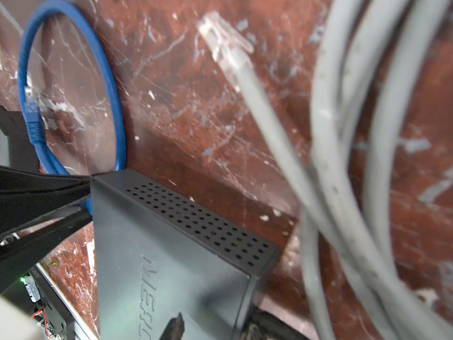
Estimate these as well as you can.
(1) With fingertips that can travel 2 cm in a straight line, would the gripper manage to reach the black power lead located at (288, 339)?
Solution: No.
(2) Relative to the switch located at (174, 248), tell me if the black power lead located at (288, 339) is right or left in the image.
Solution: Right.
(3) Down or up in the image: which way moves the gripper toward the switch located at (174, 248)?
Solution: Up.
